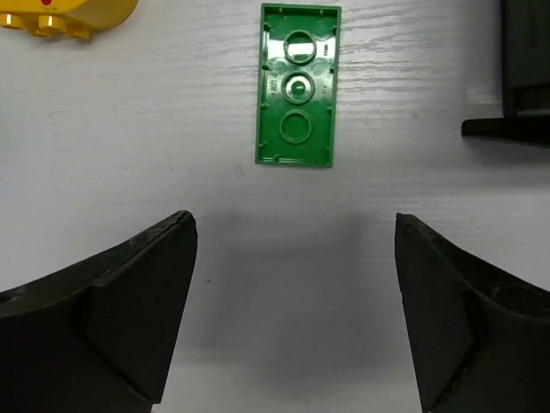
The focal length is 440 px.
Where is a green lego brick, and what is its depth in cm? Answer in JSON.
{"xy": [299, 34], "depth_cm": 17.9}
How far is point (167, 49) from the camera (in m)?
0.190
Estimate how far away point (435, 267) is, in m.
0.099
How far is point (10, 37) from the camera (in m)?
0.192
